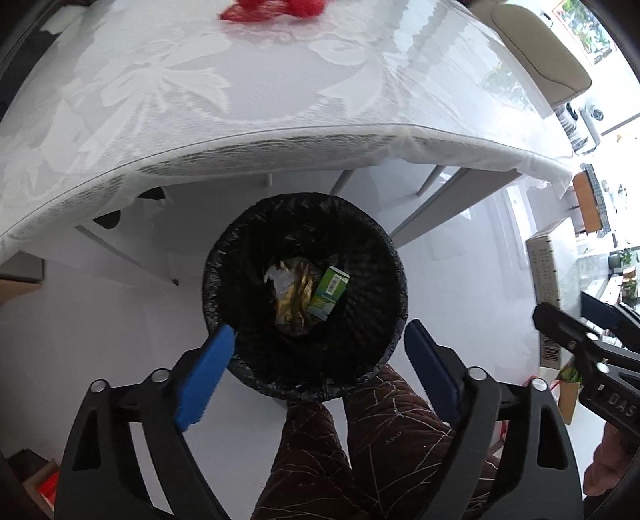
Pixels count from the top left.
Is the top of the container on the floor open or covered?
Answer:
The top of the container is open.
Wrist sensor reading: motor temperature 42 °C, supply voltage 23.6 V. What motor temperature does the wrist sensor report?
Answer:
The wrist sensor reports a motor temperature of 42 °C.
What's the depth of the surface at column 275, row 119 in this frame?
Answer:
It's roughly 0.093 m from the lens.
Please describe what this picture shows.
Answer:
The picture shows a downward view of a black-lined bin holding a green box and a gold wrapper, set on a pale floor beside a table with a white lace-patterned covering, with a person's patterned trousers and the gripper's jaws visible below.
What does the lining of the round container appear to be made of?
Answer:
Thin plastic
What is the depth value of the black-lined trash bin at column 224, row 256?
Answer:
About 0.308 m.
